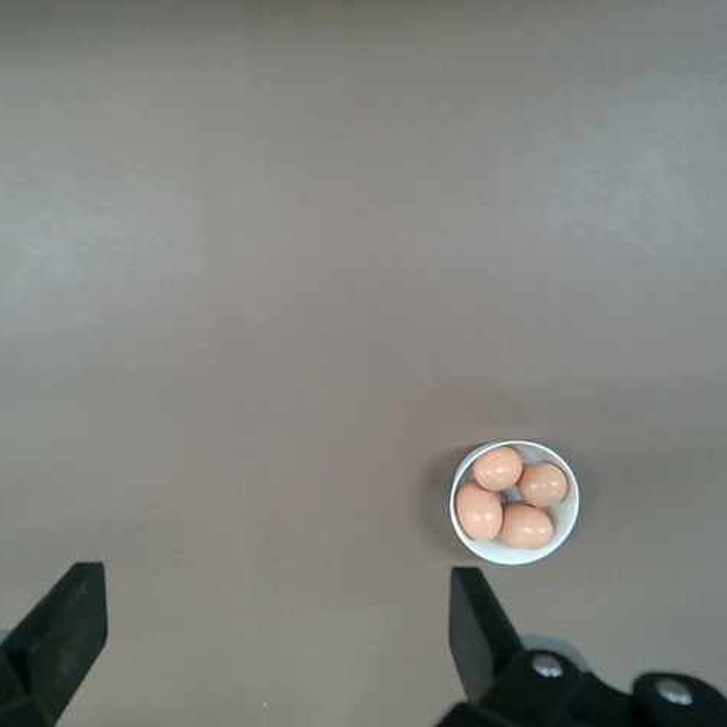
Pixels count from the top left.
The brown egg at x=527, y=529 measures 0.044 m across.
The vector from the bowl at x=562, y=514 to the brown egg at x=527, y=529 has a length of 0.039 m.
